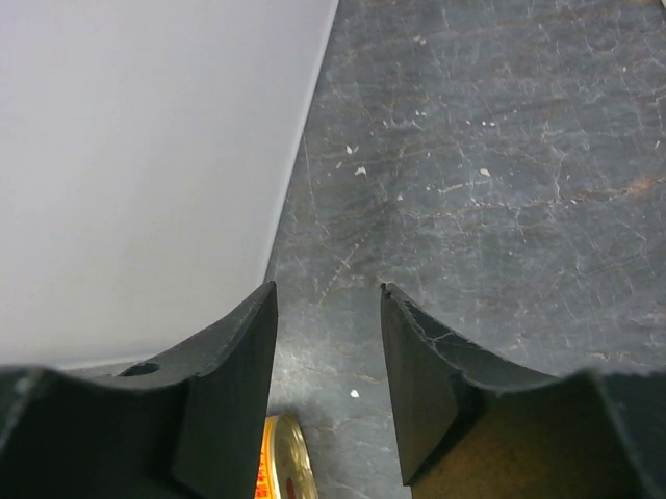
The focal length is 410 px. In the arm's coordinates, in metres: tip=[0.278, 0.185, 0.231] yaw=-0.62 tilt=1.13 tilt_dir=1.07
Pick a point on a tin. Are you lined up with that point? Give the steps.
Tin: at (285, 477)
Where the gripper would land if lowered vertically: (392, 322)
Gap right in the image ≈ -0.081 m
Gap up in the image ≈ -0.118 m
Image right, in the arm's axes = (cos(yaw), sin(yaw)) = (cos(-0.62), sin(-0.62)) = (0.814, -0.581)
Image up, in the arm's axes = (-sin(yaw), cos(yaw)) = (0.581, 0.814)
Move = gap right · image right + gap up · image up = -0.081 · (0.814, -0.581) + (-0.118) · (0.581, 0.814) = (-0.134, -0.049) m
New position = tip + move = (0.278, 0.185) + (-0.134, -0.049) = (0.144, 0.136) m
Distance to move = √((-0.134)² + (-0.049)²) = 0.143 m
Lined up (within 0.02 m)? 0.143 ≥ 0.02, so no
